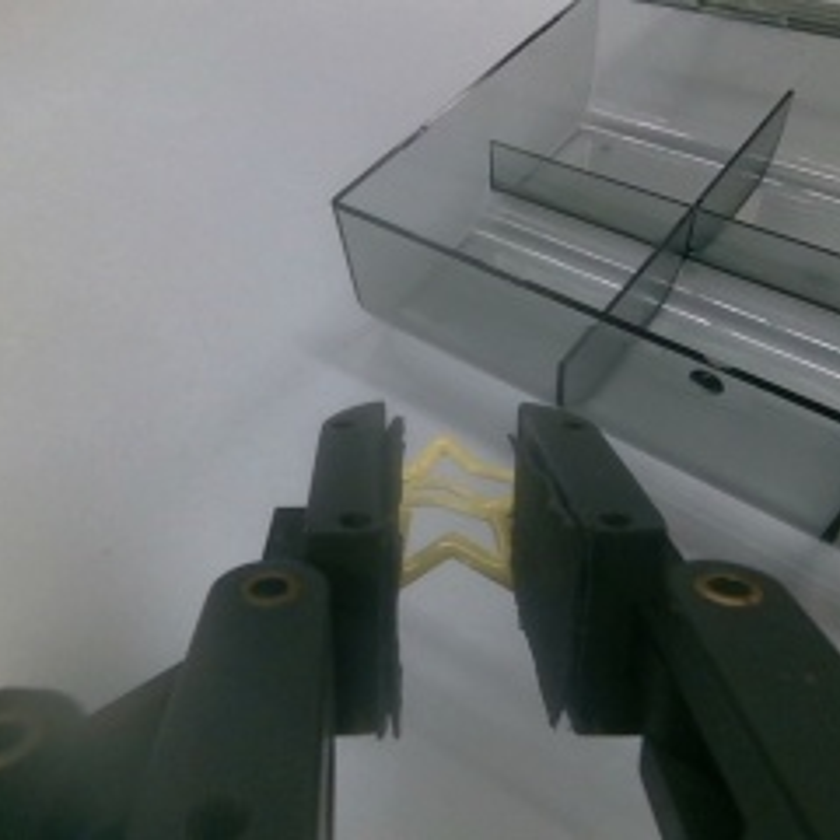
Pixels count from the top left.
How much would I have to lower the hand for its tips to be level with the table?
about 5cm
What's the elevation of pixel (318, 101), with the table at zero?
about 0cm
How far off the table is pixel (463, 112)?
about 4cm
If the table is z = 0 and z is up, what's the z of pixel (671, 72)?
about 2cm
